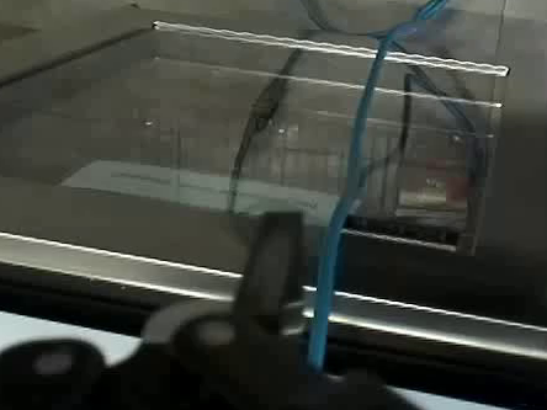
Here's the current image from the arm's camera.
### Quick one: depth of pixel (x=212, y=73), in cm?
94.9

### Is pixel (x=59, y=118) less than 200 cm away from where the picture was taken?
Yes

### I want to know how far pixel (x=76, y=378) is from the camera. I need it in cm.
10.9

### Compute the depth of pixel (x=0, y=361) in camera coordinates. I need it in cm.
11.4

